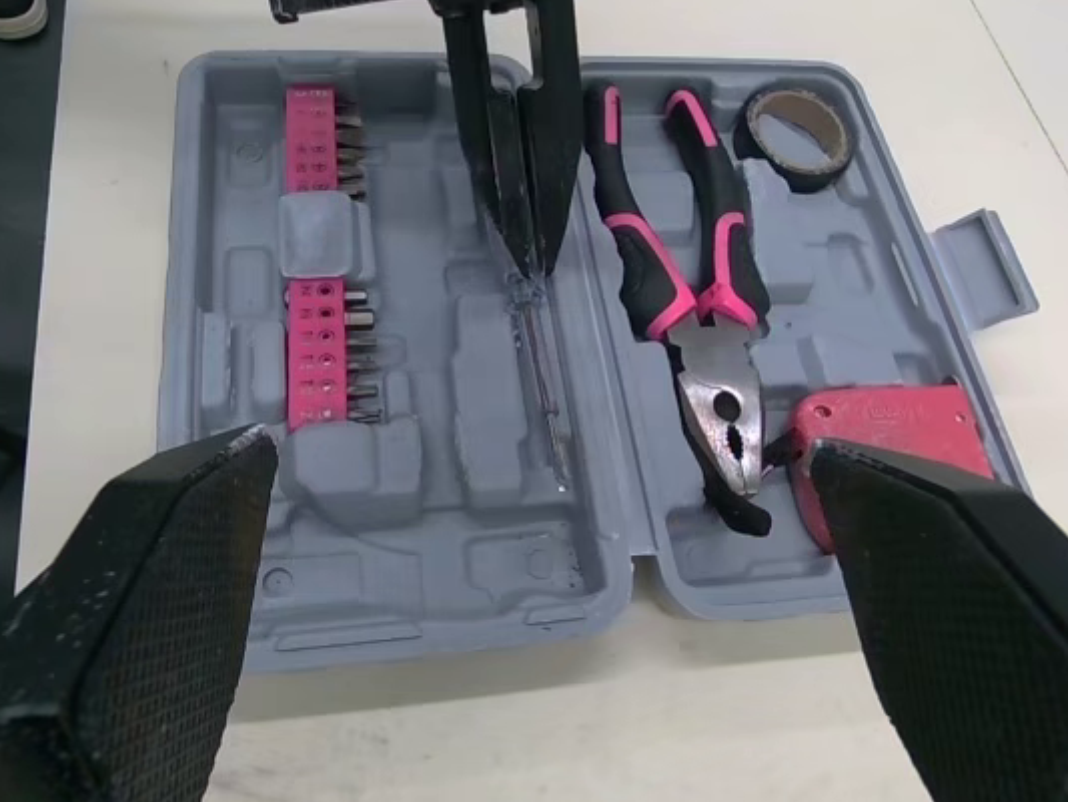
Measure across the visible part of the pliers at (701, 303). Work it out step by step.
Physical size: about 4.6 cm
Edges: (630, 322), (764, 288)
Size in the image = sqrt((764 - 630)^2 + (322 - 288)^2) = 138 px
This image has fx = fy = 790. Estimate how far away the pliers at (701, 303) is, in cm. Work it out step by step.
Distance from the camera = focal length * physical size / size in the image = 790 * 4.6 / 138 = 26.3 cm
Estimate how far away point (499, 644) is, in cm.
19.5
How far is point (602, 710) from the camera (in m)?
0.210
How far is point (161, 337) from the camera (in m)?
0.239
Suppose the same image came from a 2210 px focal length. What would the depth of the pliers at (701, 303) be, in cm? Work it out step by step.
Distance from the camera = focal length * physical size / size in the image = 2210 * 4.6 / 138 = 73.7 cm
